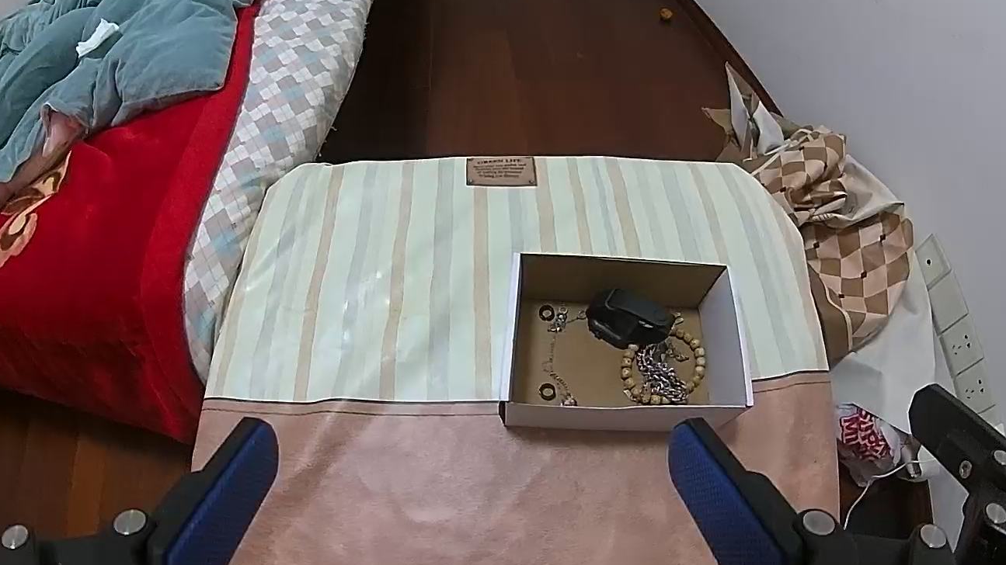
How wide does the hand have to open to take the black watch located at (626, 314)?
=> For the black watch located at (626, 314), the width is 6.9 centimeters.
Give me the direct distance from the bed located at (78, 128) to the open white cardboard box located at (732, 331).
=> The distance from the bed located at (78, 128) to the open white cardboard box located at (732, 331) is 92.3 centimeters.
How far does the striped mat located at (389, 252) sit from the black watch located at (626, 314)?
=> The segment joining the black watch located at (626, 314) and the striped mat located at (389, 252) has a length of 23.3 centimeters.
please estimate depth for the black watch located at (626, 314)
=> As far as I can tell, the black watch located at (626, 314) is 35.9 centimeters from the camera.
